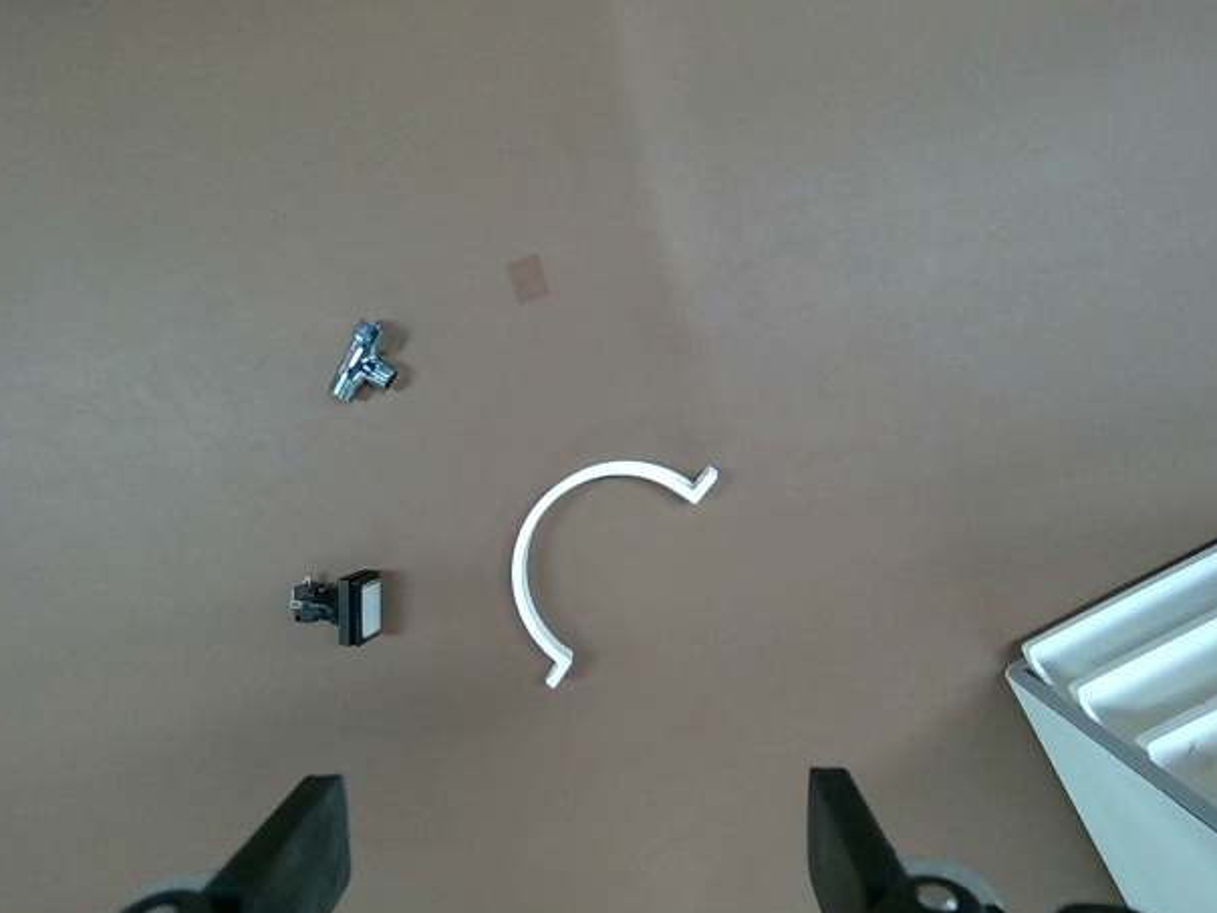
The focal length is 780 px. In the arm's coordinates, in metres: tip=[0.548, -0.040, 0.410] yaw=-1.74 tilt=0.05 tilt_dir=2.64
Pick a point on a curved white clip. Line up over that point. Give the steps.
Curved white clip: pixel (621, 468)
Spot straight below the gripper: (626, 501)
Offset right in the picture: about -0.003 m
Offset up in the picture: about 0.025 m
Picture right, in the arm's axes = (cos(yaw), sin(yaw)) = (cos(-1.74), sin(-1.74)) = (-0.168, -0.986)
Picture up, in the arm's axes = (-sin(yaw), cos(yaw)) = (0.986, -0.168)
Move = offset right * picture right + offset up * picture up = -0.003 * (-0.168, -0.986) + 0.025 * (0.986, -0.168) = (0.025, -0.001) m
Target = tip + move = (0.548, -0.040) + (0.025, -0.001) = (0.573, -0.041) m
Length of the move = sqrt(0.025^2 + (-0.001)^2) = 0.025 m
Lined up before the move (within 0.02 m)? 0.025 >= 0.02, so no
